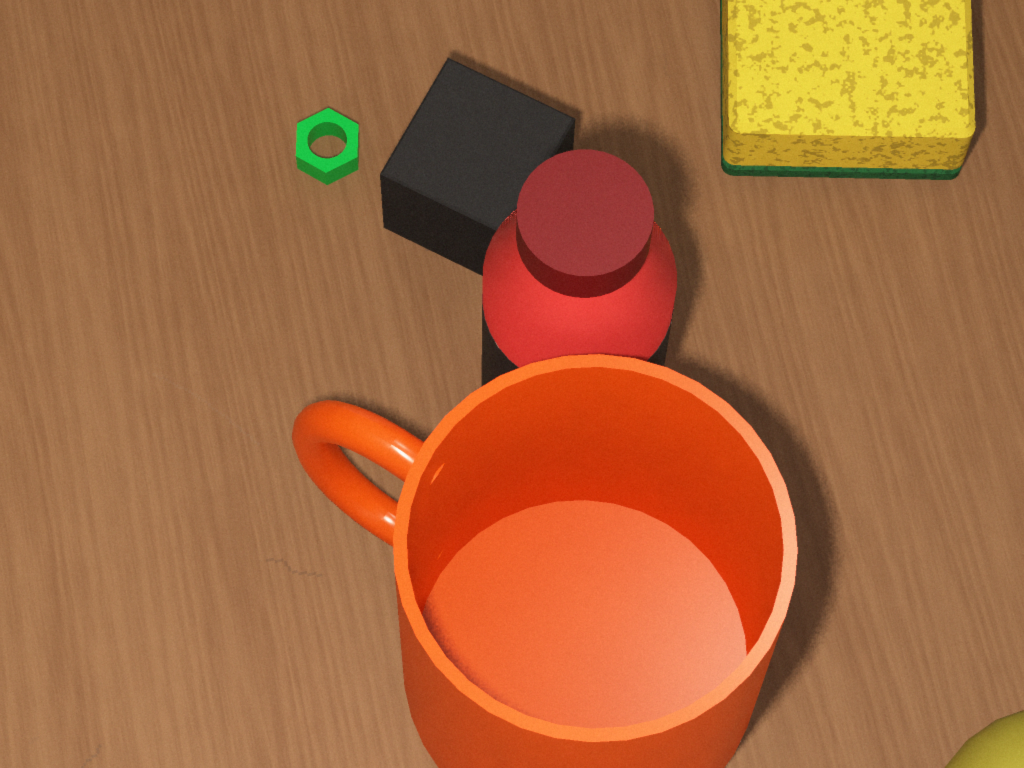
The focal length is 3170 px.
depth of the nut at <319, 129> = 83 cm
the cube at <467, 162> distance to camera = 79 cm
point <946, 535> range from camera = 80 cm
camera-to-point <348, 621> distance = 79 cm
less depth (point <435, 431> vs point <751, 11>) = point <435, 431>
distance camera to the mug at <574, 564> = 79 cm
